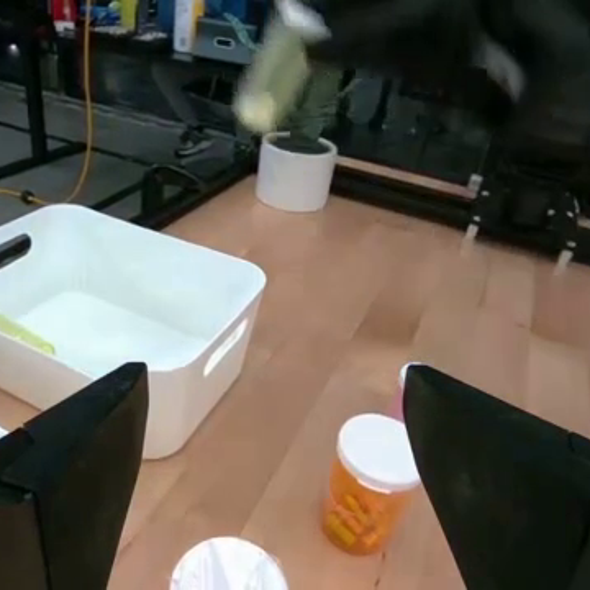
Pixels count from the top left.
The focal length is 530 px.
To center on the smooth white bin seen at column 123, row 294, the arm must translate left.
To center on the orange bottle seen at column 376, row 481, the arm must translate right.
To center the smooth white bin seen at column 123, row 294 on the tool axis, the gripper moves 10 centimetres left and 9 centimetres down.
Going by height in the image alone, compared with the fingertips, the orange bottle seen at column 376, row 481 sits lower.
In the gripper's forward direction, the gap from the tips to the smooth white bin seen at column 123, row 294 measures 32 centimetres.
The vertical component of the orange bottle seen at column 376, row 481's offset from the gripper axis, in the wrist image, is 11 centimetres down.
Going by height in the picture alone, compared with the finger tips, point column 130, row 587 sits lower.
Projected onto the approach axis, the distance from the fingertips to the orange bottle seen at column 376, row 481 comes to 11 centimetres.
